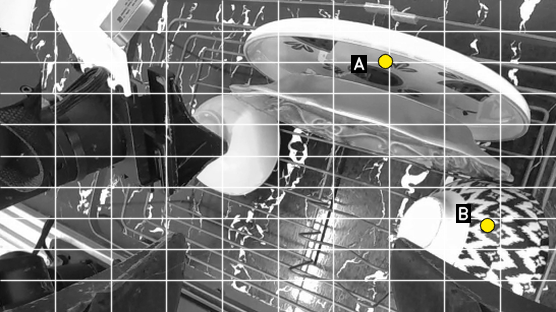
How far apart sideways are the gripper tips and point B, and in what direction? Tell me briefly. 5 in to the right.
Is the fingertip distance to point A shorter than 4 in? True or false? False
